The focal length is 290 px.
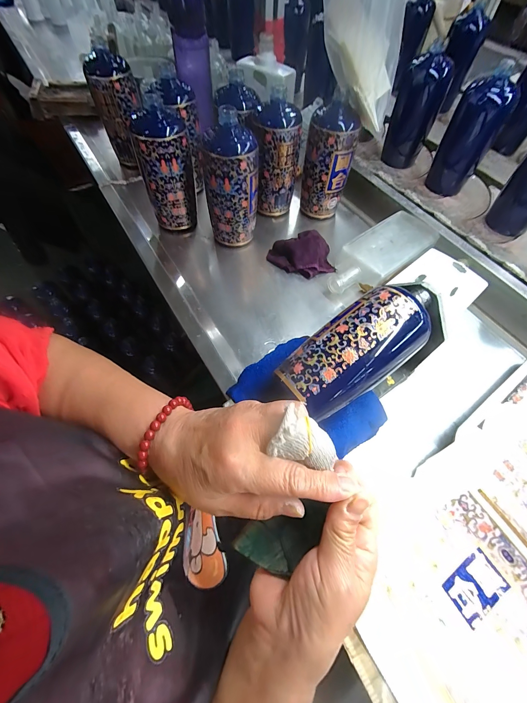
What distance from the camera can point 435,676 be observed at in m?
0.246

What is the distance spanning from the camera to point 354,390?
29.6 cm

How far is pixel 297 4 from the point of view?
69.1 centimetres

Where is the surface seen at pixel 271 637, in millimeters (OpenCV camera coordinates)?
(5, 178, 179)

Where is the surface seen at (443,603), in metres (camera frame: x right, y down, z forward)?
(0.172, 0.241, 0.273)

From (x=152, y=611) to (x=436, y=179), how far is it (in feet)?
2.560

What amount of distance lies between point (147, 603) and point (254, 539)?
79 millimetres

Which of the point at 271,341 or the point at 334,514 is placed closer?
the point at 334,514

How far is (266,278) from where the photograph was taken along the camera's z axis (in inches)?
19.99

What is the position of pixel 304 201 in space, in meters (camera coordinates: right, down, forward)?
(0.080, -0.290, 0.561)

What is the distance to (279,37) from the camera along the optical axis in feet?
1.819

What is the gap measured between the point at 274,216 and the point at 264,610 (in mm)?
591

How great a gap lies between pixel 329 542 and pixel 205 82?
0.935 meters

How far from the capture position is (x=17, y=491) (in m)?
0.156

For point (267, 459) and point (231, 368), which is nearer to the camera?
point (267, 459)

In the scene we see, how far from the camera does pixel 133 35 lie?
809mm

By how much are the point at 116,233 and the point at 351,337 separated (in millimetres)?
1302

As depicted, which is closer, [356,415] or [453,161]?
[356,415]

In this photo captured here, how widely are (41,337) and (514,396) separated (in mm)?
567

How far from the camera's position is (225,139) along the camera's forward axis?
400 mm

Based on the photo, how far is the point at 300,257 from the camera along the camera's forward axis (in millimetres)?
485

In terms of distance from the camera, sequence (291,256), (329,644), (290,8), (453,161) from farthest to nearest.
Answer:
(290,8), (453,161), (291,256), (329,644)

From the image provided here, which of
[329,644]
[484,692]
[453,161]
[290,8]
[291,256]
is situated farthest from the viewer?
[290,8]
